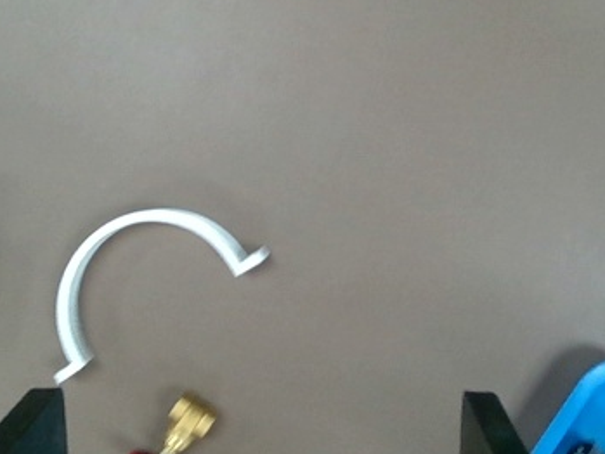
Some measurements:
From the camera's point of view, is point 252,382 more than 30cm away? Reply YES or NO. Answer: YES
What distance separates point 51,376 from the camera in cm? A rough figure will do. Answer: Somewhere near 58cm.
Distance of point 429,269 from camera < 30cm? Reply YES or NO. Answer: NO
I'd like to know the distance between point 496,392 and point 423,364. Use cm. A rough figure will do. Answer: Best guess: 7cm.
